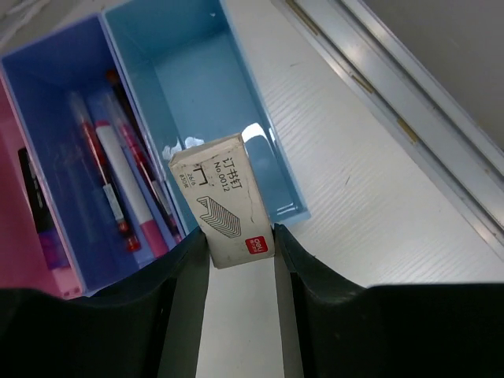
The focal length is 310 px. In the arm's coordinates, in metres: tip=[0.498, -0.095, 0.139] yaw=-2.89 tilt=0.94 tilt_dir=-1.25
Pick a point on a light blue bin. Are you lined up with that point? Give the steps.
Light blue bin: pixel (186, 74)
Where the gripper would land if it went straight down: (242, 231)
Gap right in the image ≈ -0.059 m
Gap up in the image ≈ 0.121 m
Image right, in the arm's axes = (cos(yaw), sin(yaw)) = (cos(-2.89), sin(-2.89)) = (-0.969, -0.249)
Image up, in the arm's axes = (-sin(yaw), cos(yaw)) = (0.249, -0.969)
Move = gap right · image right + gap up · image up = -0.059 · (-0.969, -0.249) + 0.121 · (0.249, -0.969) = (0.087, -0.103) m
Goal = tip + move = (0.498, -0.095) + (0.087, -0.103) = (0.585, -0.198) m
Distance to move = √(0.087² + (-0.103)²) = 0.135 m
Lined up (within 0.02 m)? 0.135 ≥ 0.02, so no
